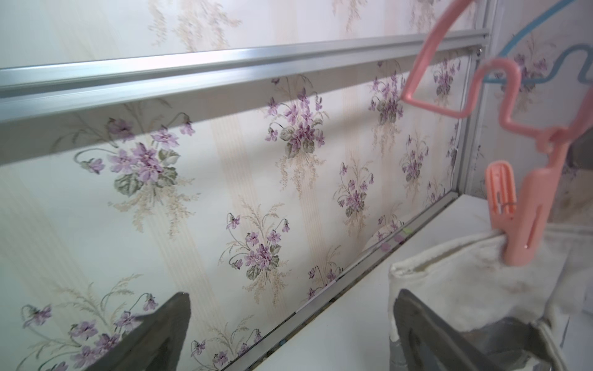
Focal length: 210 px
| jaw tip to the pink clip seen at [519, 217] distance | 5.3 in |
